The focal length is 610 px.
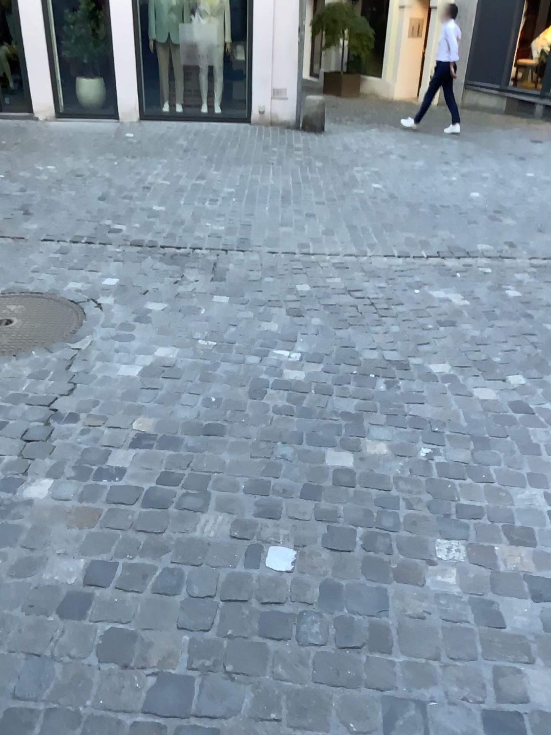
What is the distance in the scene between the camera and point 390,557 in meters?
1.74

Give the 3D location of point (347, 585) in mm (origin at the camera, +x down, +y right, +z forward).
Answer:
(607, 196, 1646)

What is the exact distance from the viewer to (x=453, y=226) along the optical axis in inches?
189

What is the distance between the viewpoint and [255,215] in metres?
4.99

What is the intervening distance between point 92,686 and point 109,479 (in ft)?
2.42

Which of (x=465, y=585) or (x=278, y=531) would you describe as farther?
(x=278, y=531)

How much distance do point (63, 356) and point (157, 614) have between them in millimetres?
1537

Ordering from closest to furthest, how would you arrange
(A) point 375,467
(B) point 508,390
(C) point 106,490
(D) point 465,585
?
(D) point 465,585 → (C) point 106,490 → (A) point 375,467 → (B) point 508,390

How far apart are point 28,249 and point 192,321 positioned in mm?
1624

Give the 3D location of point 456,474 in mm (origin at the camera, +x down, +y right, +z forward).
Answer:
(393, 626, 2111)

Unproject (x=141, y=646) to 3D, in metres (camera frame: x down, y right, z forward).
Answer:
(0.69, -0.32, 1.47)

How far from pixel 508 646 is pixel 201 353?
5.83 ft

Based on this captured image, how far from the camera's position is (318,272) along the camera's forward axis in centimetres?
388

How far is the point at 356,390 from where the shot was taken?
8.51 feet

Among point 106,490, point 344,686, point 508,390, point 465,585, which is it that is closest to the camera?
point 344,686

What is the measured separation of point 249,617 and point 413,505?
672 millimetres

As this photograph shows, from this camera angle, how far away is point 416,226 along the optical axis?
478 cm

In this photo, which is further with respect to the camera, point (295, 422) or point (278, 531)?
point (295, 422)

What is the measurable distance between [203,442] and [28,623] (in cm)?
86

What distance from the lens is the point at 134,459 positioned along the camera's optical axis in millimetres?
2115

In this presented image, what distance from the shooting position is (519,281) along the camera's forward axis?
385 cm

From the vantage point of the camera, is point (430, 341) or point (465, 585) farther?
point (430, 341)

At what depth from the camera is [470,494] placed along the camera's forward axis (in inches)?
79.3
